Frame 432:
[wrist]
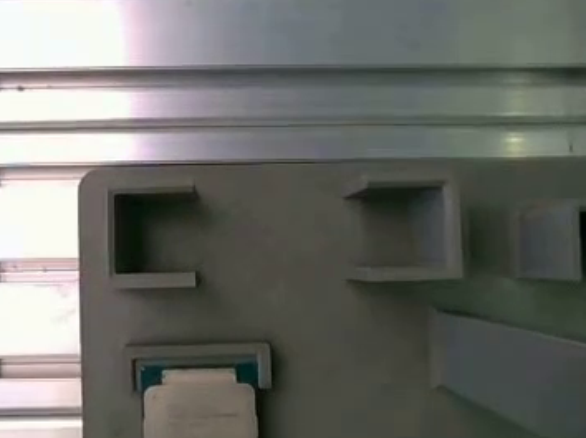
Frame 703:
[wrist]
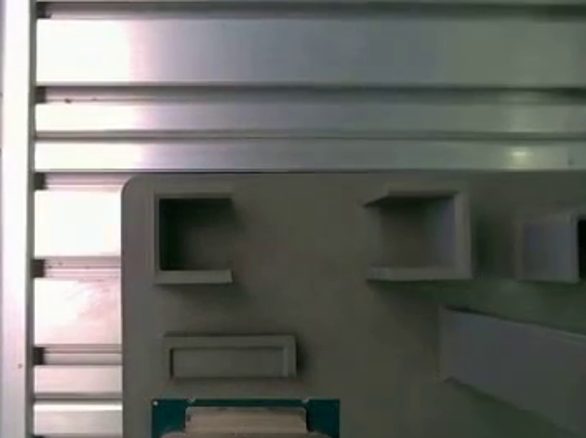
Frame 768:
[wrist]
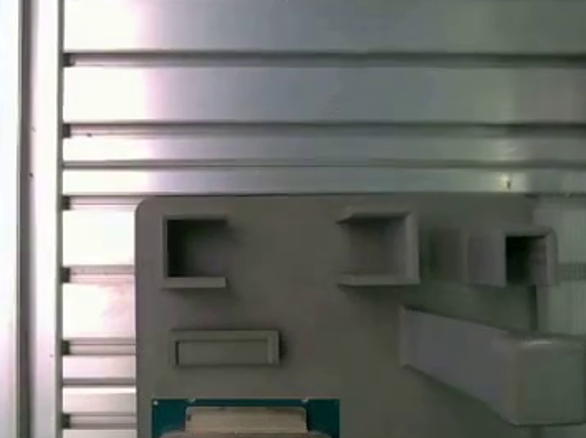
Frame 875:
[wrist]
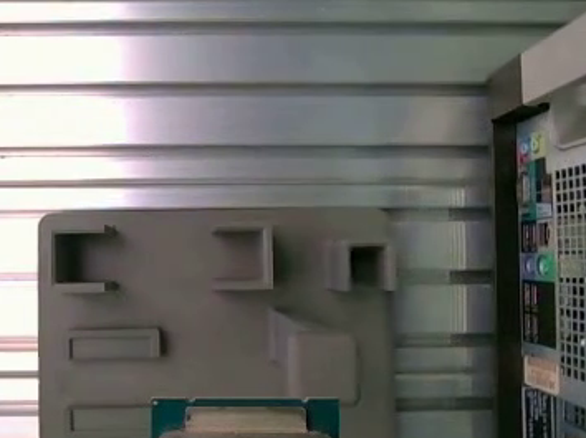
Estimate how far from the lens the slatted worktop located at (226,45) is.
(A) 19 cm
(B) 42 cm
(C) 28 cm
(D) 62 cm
(B)
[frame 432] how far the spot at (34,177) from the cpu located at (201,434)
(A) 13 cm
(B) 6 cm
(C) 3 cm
(A)
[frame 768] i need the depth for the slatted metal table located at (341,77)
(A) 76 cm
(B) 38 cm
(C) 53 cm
(B)
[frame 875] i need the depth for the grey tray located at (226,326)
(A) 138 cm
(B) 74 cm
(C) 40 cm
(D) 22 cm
(C)
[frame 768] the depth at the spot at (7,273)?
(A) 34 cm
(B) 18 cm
(A)
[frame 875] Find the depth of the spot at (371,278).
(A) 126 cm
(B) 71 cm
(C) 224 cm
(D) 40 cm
(D)
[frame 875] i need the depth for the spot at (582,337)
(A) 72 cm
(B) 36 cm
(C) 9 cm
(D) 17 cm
(B)
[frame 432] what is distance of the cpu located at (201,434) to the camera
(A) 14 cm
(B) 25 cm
(B)
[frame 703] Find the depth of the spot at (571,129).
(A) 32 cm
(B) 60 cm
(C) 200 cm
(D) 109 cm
(A)
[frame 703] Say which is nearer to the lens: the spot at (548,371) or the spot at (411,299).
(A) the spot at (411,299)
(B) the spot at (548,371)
(B)
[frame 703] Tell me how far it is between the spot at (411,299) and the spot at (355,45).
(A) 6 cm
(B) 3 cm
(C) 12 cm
(C)
